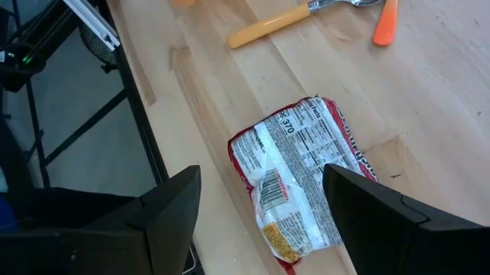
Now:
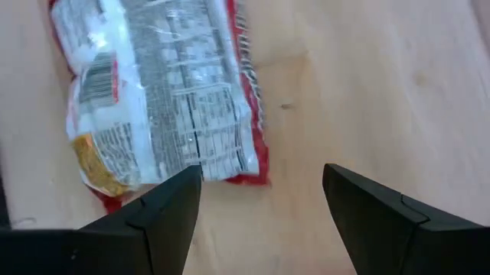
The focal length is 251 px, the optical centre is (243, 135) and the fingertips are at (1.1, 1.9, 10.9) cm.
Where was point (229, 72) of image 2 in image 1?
[350, 164]
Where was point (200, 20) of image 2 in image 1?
[323, 136]
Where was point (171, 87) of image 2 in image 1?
[318, 183]
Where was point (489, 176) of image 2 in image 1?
out of view
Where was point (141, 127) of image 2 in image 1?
[307, 213]
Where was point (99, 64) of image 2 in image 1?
[269, 178]
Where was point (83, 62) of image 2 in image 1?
[258, 178]
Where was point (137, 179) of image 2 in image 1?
[310, 248]
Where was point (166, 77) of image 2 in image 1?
[313, 177]
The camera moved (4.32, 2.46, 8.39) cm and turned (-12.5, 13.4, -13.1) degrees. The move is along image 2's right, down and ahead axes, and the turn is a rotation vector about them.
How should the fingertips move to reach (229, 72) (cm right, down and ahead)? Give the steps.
Match in image 1: (350, 164)
Lens distortion: small
Corrected for the turn = (350, 164) rotated by (12.5, -13.4, 13.1) degrees = (283, 125)
Shift in x = 283 - 229 = 54 px
Pixels from centre = 283 - 243 = 40 px
Depth = (focal length · move right - pixels from centre · move ahead) / shift = (251 · 4.32 - 40 · 8.39) / 54 = (1084.32 - 335.6) / 54 = 748.72 / 54 = 13.9 cm
Right of the camera = (x - centre x) · depth / focal length = (229 - 243) · 13.9 / 251 = -0.8 cm
Down from the camera = (y - centre y) · depth / focal length = (72 - 135) · 13.9 / 251 = -3.5 cm
From the fingertips = (right, down, depth) - fingertips = (-0.8, -3.5, 13.9) - (1.1, 1.9, 10.9) = (-1.9, -5.4, 3.0) cm
Between the fingers? no
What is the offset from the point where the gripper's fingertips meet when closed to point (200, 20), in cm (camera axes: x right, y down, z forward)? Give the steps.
Match in image 1: (323, 136)
Lens distortion: small
Corrected for the turn = (323, 136) rotated by (12.5, -13.4, 13.1) degrees = (267, 93)
Shift in y = 93 - 20 = 73 px
Pixels from centre = 93 - 135 = -42 px
Depth = (focal length · move down - pixels from centre · move ahead) / shift = (251 · 2.46 - (-42) · 8.39) / 73 = (617.46 - (-352.38)) / 73 = 969.84 / 73 = 13.3 cm
Right of the camera = (x - centre x) · depth / focal length = (200 - 243) · 13.3 / 251 = -2.3 cm
Down from the camera = (y - centre y) · depth / focal length = (20 - 135) · 13.3 / 251 = -6.1 cm
From the fingertips = (right, down, depth) - fingertips = (-2.3, -6.1, 13.3) - (1.1, 1.9, 10.9) = (-3.4, -8.0, 2.4) cm
Between the fingers? no
